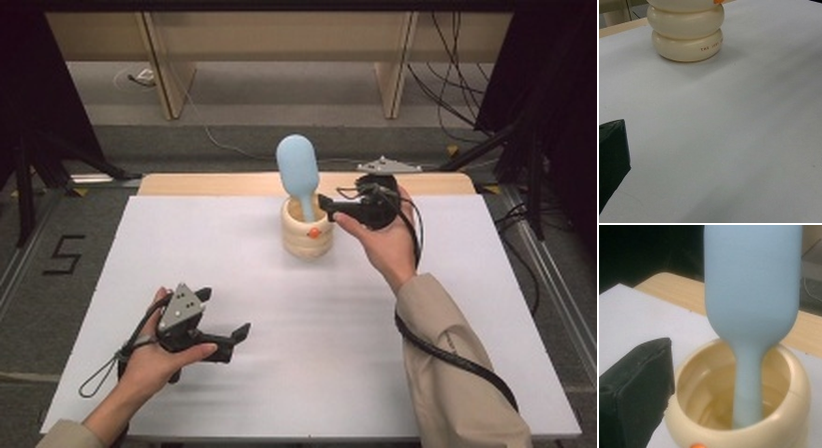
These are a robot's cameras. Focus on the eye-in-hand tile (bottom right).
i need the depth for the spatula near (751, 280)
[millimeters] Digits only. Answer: 167
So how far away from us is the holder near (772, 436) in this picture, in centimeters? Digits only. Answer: 14.8
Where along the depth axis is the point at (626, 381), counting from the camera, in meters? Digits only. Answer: 0.073
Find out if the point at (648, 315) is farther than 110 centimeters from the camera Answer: No
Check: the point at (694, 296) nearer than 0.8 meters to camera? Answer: Yes
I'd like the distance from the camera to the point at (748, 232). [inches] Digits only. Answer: 6.4
